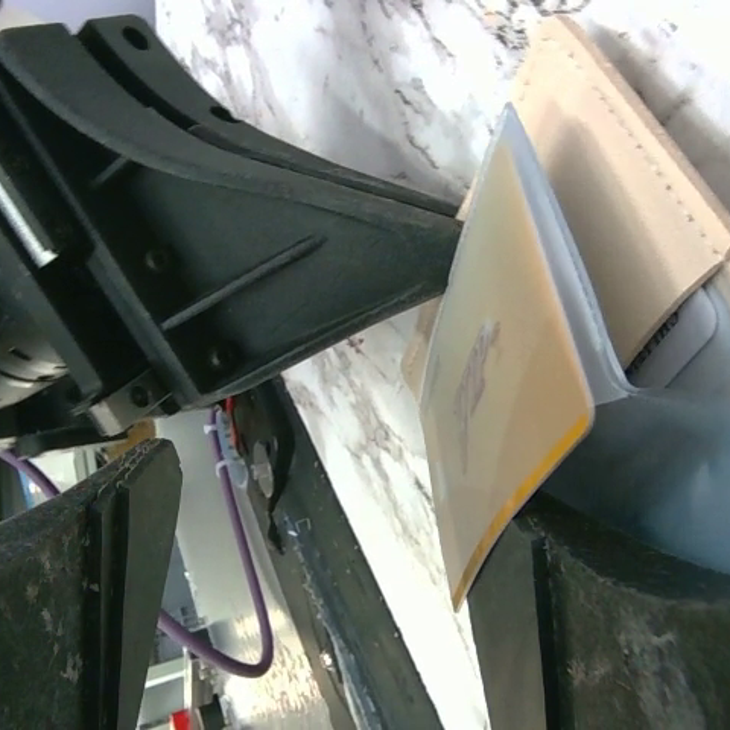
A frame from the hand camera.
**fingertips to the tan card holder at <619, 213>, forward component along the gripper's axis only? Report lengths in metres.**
0.006

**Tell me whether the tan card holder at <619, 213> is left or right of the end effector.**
right

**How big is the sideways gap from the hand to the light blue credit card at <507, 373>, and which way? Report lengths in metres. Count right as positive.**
+0.034

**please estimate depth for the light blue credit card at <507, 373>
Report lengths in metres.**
0.111

